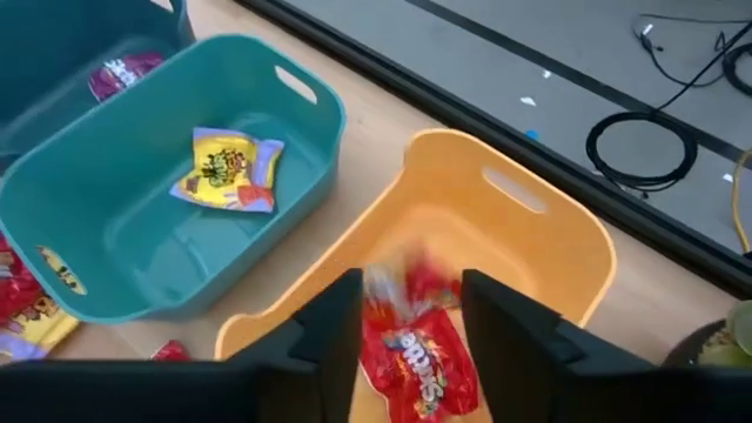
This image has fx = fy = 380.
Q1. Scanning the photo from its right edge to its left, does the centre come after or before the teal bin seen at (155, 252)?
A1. before

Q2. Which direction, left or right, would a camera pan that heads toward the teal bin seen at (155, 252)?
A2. left

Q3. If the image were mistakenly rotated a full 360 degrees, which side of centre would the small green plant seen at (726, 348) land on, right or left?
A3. right

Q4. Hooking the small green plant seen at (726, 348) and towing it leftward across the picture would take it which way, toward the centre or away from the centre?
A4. toward the centre

